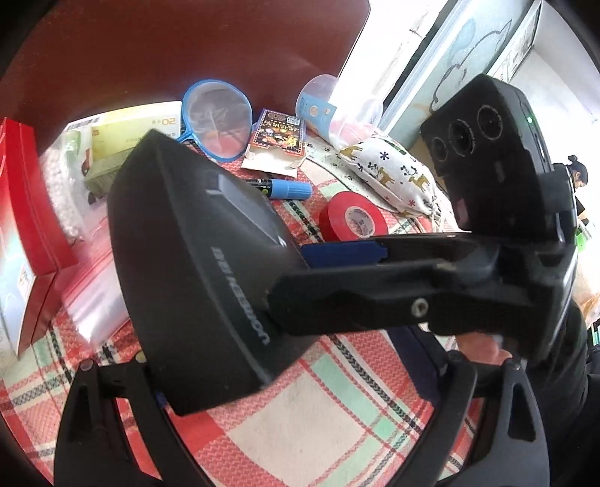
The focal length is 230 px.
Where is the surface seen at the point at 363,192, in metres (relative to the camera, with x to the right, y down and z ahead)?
(0.072, -0.062, 0.256)

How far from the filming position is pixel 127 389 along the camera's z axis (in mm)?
48

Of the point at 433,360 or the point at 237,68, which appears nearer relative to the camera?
the point at 433,360

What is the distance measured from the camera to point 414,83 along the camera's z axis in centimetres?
45.4

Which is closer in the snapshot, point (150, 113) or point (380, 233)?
point (150, 113)

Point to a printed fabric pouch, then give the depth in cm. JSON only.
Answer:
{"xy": [390, 172], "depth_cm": 23.3}

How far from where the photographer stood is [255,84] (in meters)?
0.190

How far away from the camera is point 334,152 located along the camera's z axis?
273 mm

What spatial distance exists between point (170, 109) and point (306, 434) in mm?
248

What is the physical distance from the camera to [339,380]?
0.479 ft

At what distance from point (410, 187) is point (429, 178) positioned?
31 mm

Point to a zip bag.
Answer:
(90, 285)

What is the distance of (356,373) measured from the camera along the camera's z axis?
153 mm

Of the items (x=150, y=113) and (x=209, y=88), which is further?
(x=209, y=88)

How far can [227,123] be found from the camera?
182mm

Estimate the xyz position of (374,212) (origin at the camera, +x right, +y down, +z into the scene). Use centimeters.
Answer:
(7.5, -3.4, 22.4)

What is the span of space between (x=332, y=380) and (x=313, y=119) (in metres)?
0.269

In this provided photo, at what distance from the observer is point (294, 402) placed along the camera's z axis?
5.07 inches

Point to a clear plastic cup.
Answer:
(323, 109)

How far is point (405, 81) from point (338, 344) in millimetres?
640
